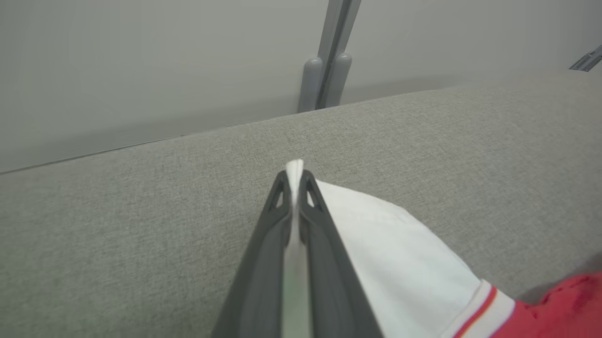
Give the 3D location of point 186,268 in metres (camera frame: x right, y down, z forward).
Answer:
(-0.065, 0.061, 0.127)

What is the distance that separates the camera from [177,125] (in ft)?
1.595

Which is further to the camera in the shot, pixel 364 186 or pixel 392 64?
pixel 392 64

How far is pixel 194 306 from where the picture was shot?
117 millimetres

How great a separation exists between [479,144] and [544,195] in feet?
0.207

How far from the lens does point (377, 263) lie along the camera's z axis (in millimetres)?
134

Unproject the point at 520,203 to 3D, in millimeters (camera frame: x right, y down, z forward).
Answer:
(171, 33, 174)

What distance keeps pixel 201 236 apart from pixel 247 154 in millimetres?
70

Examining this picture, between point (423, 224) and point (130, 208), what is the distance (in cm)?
19.4

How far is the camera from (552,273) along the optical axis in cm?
14.3

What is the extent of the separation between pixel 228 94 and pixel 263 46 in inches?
4.76

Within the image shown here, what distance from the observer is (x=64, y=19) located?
28.3 centimetres

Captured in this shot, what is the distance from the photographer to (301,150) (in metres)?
0.189

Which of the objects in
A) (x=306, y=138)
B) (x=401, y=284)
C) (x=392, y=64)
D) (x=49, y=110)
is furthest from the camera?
(x=392, y=64)

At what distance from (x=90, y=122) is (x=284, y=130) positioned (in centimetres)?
45.4

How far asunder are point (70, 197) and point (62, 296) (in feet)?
0.218

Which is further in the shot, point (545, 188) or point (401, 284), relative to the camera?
point (545, 188)

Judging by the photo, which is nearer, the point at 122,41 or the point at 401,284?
the point at 401,284

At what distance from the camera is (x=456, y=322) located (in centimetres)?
12.1

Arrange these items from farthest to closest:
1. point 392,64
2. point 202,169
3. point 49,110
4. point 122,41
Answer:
point 392,64
point 49,110
point 122,41
point 202,169

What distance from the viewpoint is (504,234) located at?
0.515 feet

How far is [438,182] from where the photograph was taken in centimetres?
17.9

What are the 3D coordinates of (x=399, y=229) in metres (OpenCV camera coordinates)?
(0.063, 0.044, 0.148)
